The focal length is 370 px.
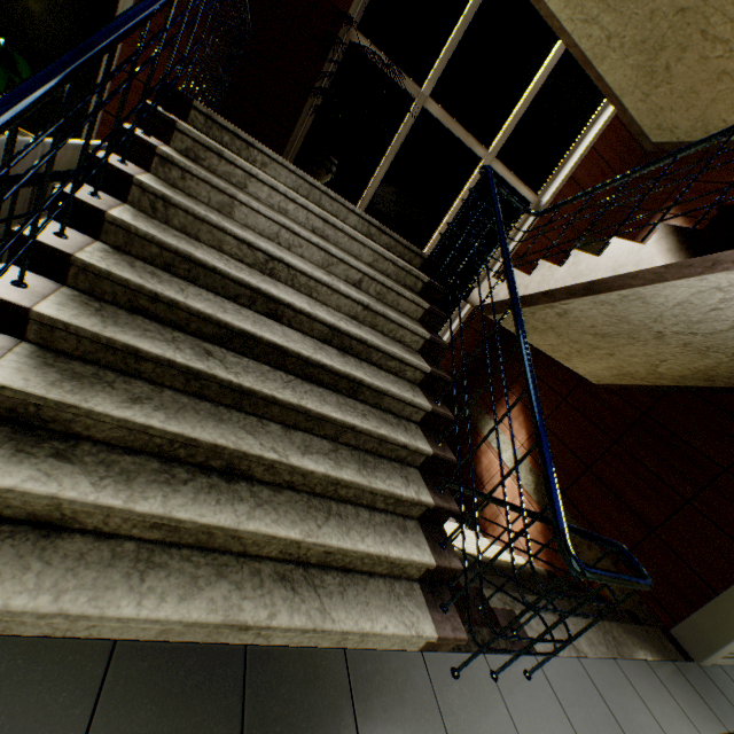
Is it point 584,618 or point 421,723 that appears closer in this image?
point 421,723

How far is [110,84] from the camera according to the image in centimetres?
425

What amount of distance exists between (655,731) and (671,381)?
3322 mm

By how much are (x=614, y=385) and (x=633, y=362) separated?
3.30ft

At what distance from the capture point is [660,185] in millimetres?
5711

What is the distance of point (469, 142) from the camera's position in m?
5.60

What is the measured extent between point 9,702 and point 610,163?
8404 mm

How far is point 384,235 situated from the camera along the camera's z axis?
11.3 feet

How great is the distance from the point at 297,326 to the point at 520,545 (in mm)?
4979

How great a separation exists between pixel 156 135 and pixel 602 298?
11.9ft

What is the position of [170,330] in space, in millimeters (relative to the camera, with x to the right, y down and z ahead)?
(-1051, -193, 1962)

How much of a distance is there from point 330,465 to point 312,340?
873 mm

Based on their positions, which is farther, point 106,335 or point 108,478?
point 106,335

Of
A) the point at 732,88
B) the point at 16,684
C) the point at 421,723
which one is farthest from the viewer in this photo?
the point at 732,88

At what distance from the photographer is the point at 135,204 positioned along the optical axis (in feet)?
7.12

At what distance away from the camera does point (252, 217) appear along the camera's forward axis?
2.61m

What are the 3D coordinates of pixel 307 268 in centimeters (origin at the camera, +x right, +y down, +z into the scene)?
(-42, -69, 258)

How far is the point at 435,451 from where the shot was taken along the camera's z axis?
2533mm

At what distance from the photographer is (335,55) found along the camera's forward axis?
458 cm

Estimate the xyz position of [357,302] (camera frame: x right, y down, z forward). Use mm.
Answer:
(-74, -489, 2770)

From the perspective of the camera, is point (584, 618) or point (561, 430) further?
point (561, 430)

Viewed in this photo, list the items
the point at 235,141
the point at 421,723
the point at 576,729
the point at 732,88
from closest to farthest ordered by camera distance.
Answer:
the point at 421,723 < the point at 576,729 < the point at 235,141 < the point at 732,88

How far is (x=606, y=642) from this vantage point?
118 inches
